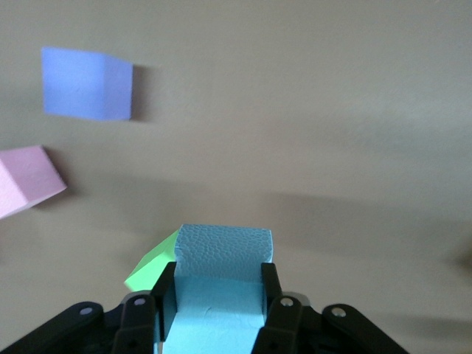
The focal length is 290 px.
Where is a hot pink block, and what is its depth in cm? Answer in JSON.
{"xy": [30, 180], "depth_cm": 30.9}
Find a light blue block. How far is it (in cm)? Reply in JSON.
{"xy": [87, 85], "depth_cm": 26.4}
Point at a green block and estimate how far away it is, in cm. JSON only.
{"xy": [148, 271], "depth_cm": 30.5}
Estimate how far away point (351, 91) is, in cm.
30.6
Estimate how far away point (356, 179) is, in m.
0.328
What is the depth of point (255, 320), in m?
0.145
